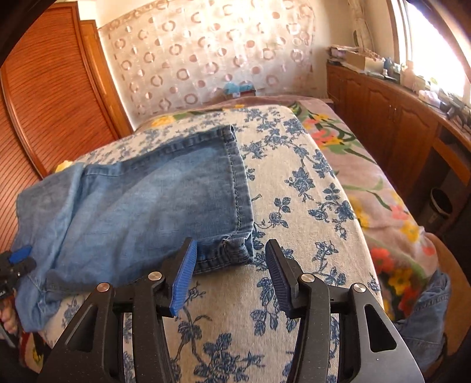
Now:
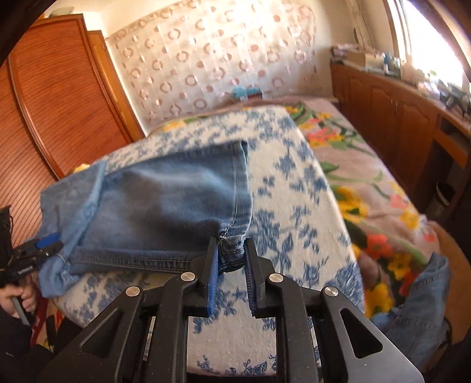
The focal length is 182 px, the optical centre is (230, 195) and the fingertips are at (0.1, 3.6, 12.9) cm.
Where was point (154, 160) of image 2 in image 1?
[138, 162]
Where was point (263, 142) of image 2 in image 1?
[269, 148]
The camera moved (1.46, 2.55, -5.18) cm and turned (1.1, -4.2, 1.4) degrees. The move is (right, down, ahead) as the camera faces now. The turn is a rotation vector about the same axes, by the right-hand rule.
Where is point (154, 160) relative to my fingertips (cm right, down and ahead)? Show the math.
Match in image 1: (138, 162)
Lens distortion: too large to triangulate
Estimated depth ≈ 29.8 cm
Right of the camera ≈ -13.4 cm
Down from the camera ≈ -6.1 cm
Offset = (right, down, depth) - fingertips = (-13.4, -6.1, 29.8) - (0.1, 3.6, 12.9) = (-13.5, -9.7, 16.9) cm
Would the fingertips close on that exact spot? no
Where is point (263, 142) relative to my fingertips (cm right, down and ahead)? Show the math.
Match in image 1: (269, 148)
Lens distortion: small
Corrected for the turn = (269, 148) rotated by (-1.1, 4.2, -1.4) degrees = (282, 150)
Parallax in x = 282 - 263 = 19 px
Pixels from centre = 282 - 230 = 52 px
Depth = (focal length · move right - pixels from centre · move ahead) / parallax = (182 · 1.46 - 52 · (-5.18)) / 19 = (265.72 - (-269.36)) / 19 = 535.08 / 19 = 28.2 cm
Right of the camera ≈ 5.3 cm
Down from the camera ≈ -8.5 cm
Offset = (right, down, depth) - fingertips = (5.3, -8.5, 28.2) - (0.1, 3.6, 12.9) = (5.2, -12.1, 15.3) cm
Would the fingertips close on that exact spot? no
